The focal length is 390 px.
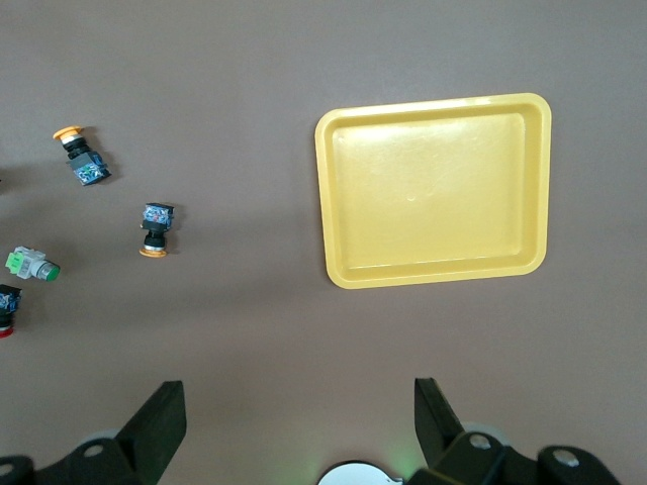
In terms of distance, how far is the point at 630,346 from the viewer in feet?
2.13

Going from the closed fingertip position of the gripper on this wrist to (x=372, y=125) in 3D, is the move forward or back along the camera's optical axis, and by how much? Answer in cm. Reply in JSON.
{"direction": "forward", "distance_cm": 40.5}

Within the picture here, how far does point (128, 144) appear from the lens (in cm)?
57.6

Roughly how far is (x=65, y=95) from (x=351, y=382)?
624 millimetres

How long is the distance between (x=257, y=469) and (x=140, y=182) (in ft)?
1.76

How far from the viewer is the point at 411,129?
22.48 inches

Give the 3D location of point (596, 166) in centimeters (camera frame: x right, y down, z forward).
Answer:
(40.9, -11.8, 58.4)

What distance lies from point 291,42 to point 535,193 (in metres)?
0.41

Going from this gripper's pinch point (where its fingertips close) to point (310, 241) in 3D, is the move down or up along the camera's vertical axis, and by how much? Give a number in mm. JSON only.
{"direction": "up", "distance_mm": 63}

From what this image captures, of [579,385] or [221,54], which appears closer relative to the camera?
[221,54]

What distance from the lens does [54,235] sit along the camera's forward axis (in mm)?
606

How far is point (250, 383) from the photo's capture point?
0.66 m

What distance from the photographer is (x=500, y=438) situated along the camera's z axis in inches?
27.13

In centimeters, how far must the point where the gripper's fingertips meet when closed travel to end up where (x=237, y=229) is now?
46.6

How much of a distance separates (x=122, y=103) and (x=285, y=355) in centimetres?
46.0

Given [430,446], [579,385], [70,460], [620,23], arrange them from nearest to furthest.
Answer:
1. [70,460]
2. [430,446]
3. [620,23]
4. [579,385]

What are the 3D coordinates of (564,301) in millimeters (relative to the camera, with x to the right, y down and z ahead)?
(389, 94, 633)

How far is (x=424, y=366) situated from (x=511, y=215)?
0.928ft

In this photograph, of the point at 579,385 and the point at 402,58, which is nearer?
the point at 402,58

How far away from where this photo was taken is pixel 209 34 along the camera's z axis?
54.3cm

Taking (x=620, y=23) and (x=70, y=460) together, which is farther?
(x=620, y=23)

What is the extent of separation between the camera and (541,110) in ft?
1.78

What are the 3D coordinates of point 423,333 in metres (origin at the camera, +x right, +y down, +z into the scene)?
(0.160, 0.148, 0.644)

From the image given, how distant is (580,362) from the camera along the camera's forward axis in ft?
2.15

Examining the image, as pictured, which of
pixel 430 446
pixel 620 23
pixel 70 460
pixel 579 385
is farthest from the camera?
pixel 579 385

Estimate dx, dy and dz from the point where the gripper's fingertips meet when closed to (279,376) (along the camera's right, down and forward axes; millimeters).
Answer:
(-67, 164, 497)

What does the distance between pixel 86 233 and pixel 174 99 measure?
0.25 m
